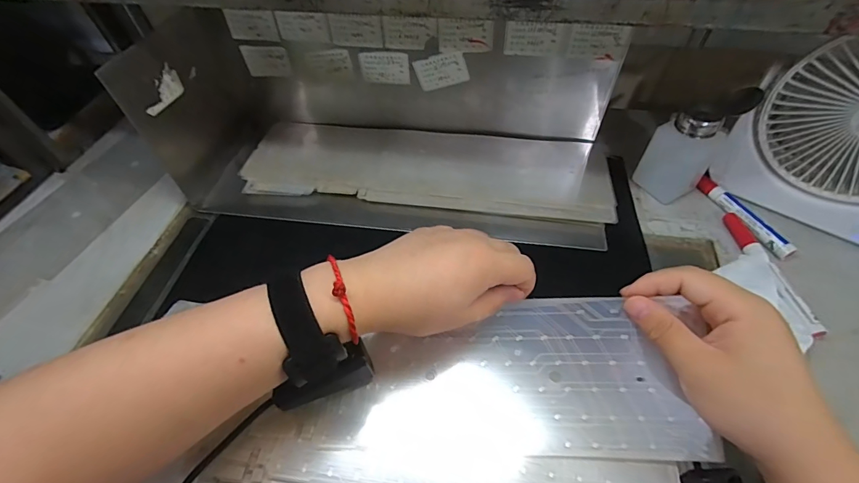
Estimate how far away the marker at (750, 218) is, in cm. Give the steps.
Opposite edges: (699, 180), (790, 255)
Real size parallel to the image plane ≈ 12.8 cm
Size in the image = √((790 - 699)² + (255 - 180)²) = 118 px
Focal length ≈ 400 px
Depth = focal length × real size / size in the image = 400 × 12.8 / 118 = 43.4 cm
